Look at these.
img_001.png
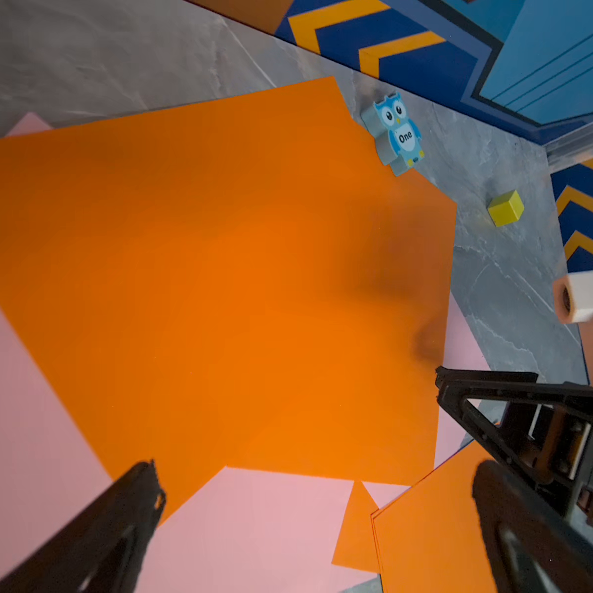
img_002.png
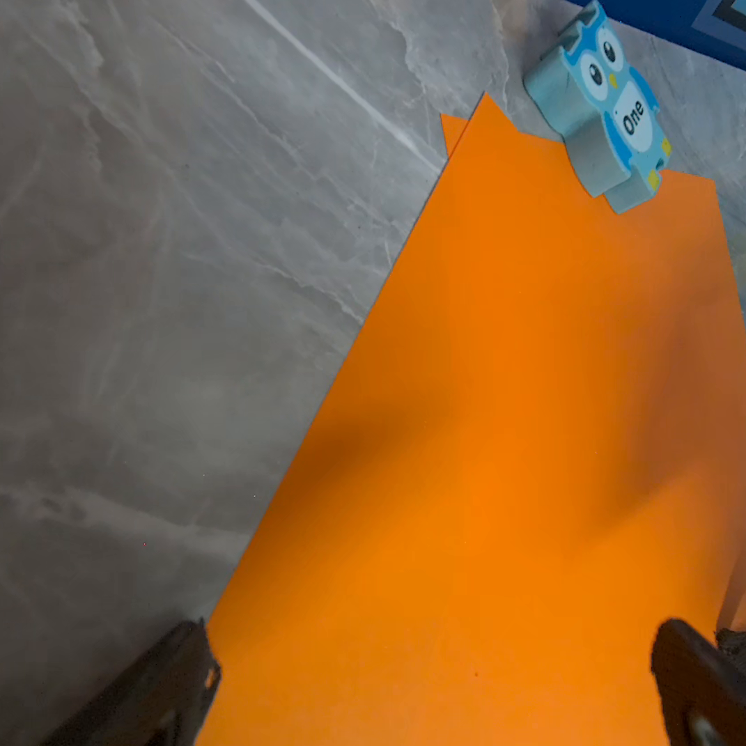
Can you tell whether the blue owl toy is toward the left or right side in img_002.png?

right

